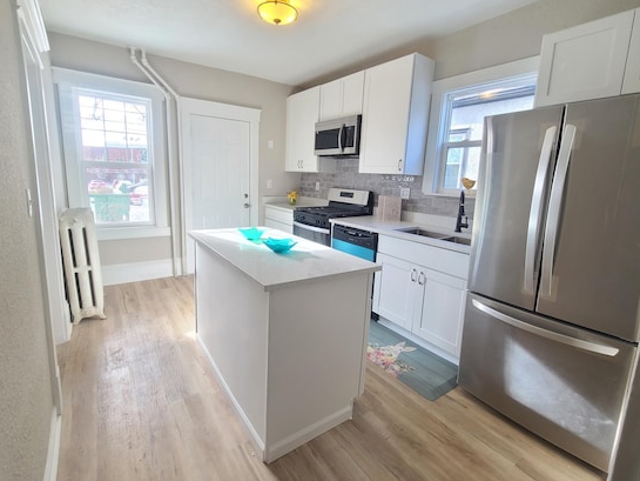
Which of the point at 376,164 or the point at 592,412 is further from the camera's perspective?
the point at 376,164

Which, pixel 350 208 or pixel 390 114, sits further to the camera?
pixel 350 208

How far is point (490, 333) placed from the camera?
188cm

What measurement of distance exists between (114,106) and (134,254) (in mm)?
1619

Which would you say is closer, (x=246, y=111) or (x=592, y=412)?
(x=592, y=412)

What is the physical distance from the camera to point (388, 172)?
3.04 meters

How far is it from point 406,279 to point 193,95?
10.4 ft

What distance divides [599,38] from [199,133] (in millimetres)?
3608

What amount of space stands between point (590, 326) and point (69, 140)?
4.28 meters

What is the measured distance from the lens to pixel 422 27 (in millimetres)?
2627

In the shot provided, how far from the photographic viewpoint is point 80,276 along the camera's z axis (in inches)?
105

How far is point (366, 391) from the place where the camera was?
2.05 m

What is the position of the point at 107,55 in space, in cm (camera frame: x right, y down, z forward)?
(-215, -186, 316)

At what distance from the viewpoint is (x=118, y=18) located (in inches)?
102

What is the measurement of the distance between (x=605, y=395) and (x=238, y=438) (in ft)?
5.73

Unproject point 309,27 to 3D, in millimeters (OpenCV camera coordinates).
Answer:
(-93, -1795, 2660)

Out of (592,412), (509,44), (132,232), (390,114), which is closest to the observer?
(592,412)

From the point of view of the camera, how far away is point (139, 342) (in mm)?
2471

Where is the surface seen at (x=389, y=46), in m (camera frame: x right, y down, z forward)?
(0.65, -1.84, 3.01)

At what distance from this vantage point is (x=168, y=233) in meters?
3.84

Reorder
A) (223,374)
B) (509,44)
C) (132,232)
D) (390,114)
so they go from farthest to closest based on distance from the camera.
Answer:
(132,232), (390,114), (509,44), (223,374)

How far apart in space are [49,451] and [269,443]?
0.95m

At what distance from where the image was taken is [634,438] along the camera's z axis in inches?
18.9
